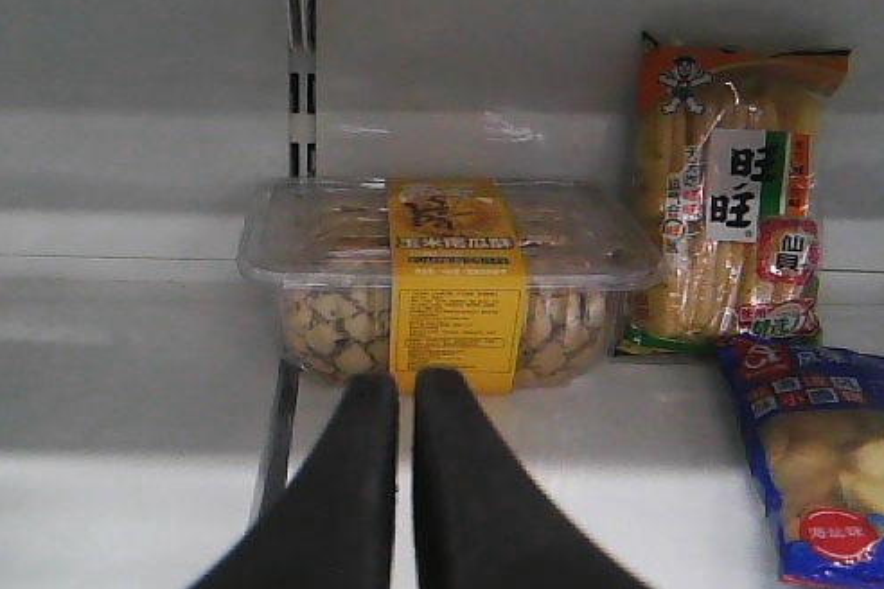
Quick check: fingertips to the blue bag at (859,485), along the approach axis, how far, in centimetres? 22.7 centimetres
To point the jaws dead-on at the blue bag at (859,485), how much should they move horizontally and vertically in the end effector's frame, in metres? 0.206 metres right, 0.184 metres down
